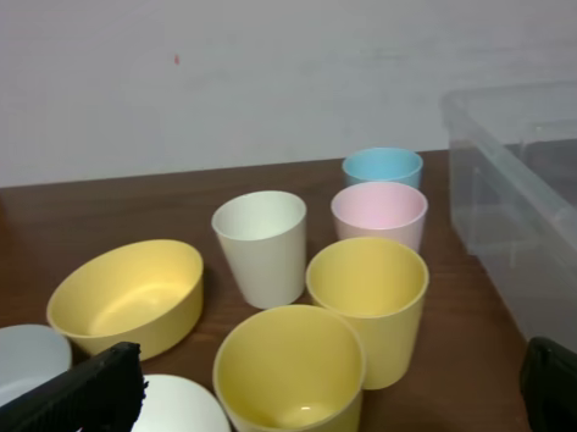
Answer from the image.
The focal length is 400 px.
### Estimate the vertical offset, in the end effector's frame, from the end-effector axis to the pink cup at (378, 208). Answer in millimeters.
74 mm down

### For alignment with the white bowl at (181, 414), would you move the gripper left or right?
left

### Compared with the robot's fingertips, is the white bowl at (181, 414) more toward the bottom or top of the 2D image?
bottom

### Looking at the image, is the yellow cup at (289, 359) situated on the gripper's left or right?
left

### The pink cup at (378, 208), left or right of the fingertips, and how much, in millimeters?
49 mm right

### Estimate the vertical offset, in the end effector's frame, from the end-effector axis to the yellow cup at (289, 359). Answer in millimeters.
111 mm down

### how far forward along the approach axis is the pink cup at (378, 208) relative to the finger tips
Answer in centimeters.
around 25.4 cm

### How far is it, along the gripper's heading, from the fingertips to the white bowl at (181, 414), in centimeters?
around 9.2 cm

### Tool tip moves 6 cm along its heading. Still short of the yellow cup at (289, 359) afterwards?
yes

